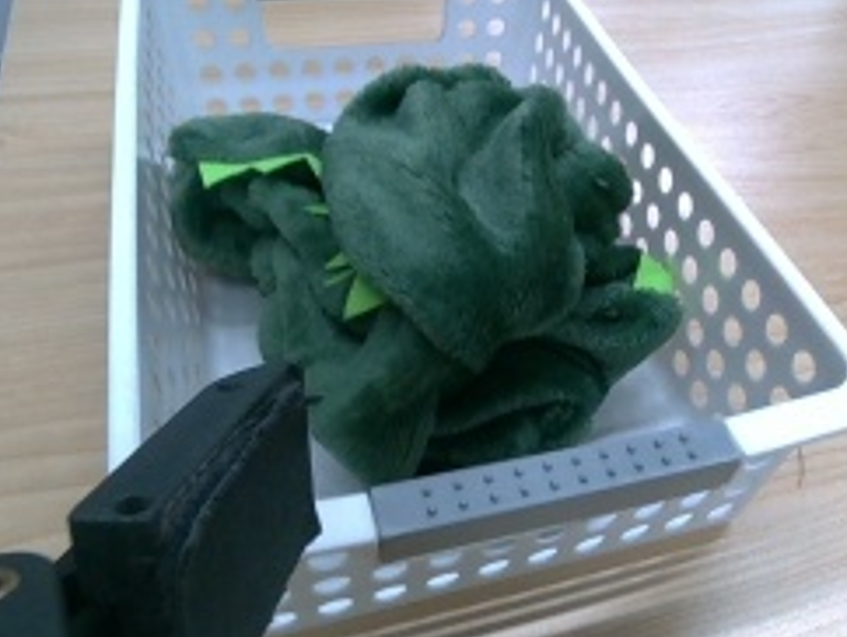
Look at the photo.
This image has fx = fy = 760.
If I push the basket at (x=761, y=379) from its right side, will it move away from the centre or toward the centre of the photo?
toward the centre
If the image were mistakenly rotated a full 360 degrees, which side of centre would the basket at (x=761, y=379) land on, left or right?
right
